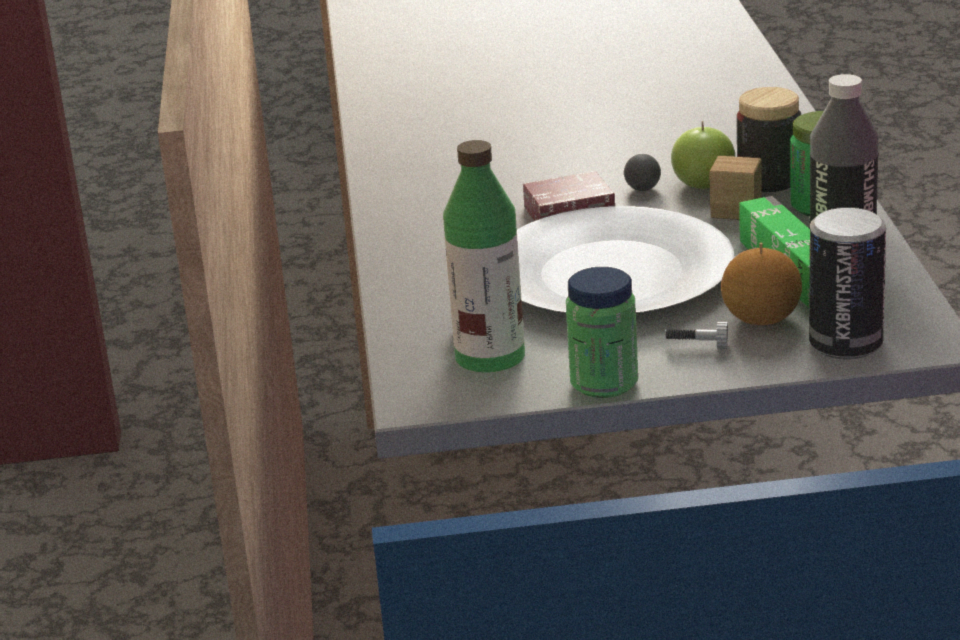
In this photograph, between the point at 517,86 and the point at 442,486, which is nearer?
the point at 517,86

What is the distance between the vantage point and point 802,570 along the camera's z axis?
1.403 meters

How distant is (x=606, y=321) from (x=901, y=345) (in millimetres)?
286

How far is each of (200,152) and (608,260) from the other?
1.481ft

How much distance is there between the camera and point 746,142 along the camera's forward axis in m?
2.099

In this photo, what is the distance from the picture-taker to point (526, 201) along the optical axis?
83.14 inches

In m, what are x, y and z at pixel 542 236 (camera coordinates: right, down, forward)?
(0.063, -0.085, 2.031)

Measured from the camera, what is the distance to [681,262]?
6.480 feet

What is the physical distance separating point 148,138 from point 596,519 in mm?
3665

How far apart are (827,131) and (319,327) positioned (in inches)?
84.44

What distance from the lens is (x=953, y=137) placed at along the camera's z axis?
4536mm

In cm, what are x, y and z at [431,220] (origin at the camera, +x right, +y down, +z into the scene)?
(-5.1, -10.5, 211.5)

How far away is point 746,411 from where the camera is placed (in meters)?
1.767

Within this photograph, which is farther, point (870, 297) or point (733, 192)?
point (733, 192)

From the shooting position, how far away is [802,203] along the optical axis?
2.050 meters

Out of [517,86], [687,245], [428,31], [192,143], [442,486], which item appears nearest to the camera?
[192,143]

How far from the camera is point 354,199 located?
2177 millimetres

